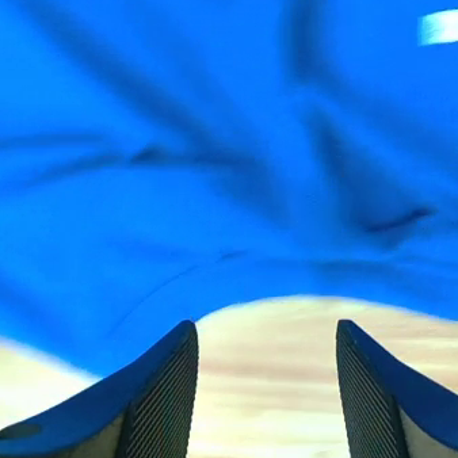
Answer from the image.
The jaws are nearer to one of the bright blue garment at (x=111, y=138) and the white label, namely the bright blue garment.
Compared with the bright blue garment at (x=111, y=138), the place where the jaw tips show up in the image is lower.
